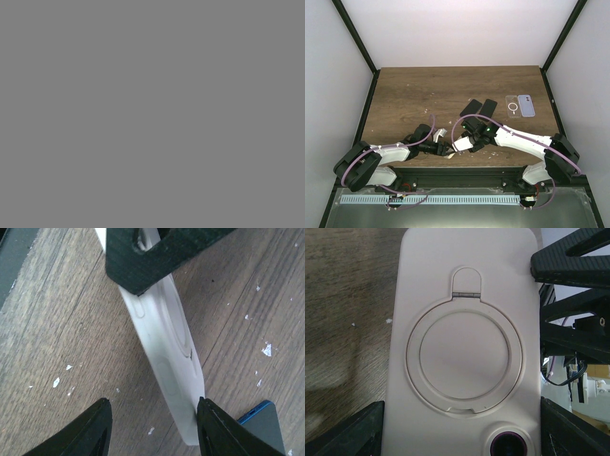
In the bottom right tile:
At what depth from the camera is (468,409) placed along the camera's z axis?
0.086 metres

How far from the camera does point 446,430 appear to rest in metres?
0.085

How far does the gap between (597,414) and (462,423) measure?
340.5 centimetres

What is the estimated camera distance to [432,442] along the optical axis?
0.085 metres

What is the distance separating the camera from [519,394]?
0.287ft

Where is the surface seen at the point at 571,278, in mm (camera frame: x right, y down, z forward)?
(50, -29, 83)

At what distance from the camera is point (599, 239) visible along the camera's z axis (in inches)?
3.49

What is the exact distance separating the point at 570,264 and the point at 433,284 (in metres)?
0.065

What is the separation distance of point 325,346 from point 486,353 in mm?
80

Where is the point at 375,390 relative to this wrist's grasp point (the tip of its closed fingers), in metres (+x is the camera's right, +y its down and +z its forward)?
(-0.051, -0.006, 0.017)

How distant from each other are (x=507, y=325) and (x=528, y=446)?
0.056 m

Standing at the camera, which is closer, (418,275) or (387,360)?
(418,275)

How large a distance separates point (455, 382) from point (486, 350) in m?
0.022

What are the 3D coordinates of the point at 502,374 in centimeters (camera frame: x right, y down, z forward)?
(2.0, 1.5, 8.9)

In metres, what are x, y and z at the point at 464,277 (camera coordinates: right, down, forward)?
(0.003, -0.034, 0.096)

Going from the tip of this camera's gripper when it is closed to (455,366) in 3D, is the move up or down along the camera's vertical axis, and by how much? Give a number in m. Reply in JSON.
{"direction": "up", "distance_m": 0.024}

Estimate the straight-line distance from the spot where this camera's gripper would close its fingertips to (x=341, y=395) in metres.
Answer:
0.063

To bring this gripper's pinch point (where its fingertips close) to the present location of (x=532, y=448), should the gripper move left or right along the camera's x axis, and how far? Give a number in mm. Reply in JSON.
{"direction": "right", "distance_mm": 32}

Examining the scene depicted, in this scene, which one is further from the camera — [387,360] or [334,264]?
[387,360]

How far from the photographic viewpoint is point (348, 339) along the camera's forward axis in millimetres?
101

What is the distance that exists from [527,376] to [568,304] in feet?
0.283

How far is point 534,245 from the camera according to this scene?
0.099m

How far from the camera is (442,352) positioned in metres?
0.092

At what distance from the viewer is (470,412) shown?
8.6cm

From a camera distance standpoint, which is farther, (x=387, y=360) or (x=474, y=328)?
(x=387, y=360)
